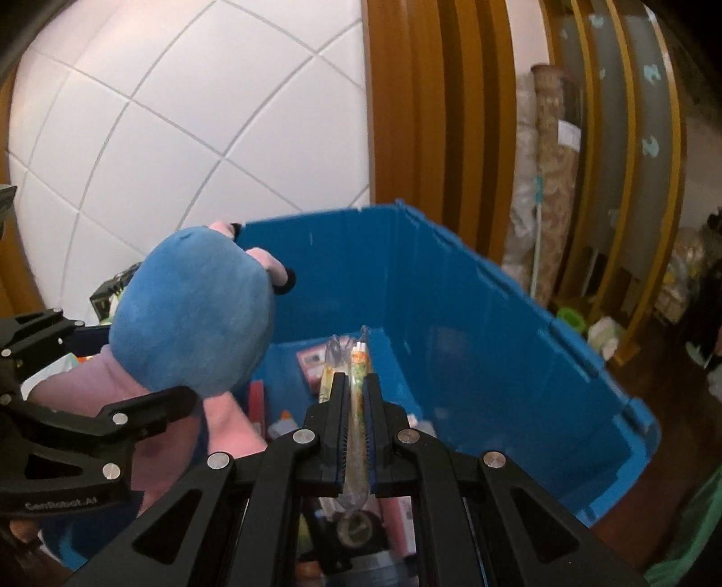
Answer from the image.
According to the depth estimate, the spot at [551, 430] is 17.6 cm from the camera.
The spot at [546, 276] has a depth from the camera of 93.7 cm.
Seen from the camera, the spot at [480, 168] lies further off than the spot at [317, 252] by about 17.1 cm.
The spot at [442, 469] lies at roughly 6.1 cm from the camera.
